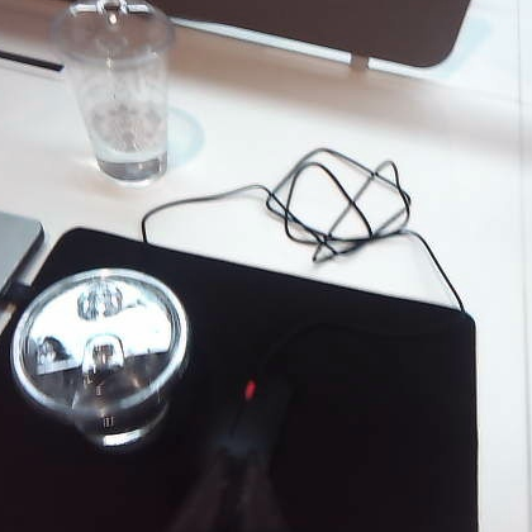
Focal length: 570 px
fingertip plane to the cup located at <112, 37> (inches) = 16.0
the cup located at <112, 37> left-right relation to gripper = left
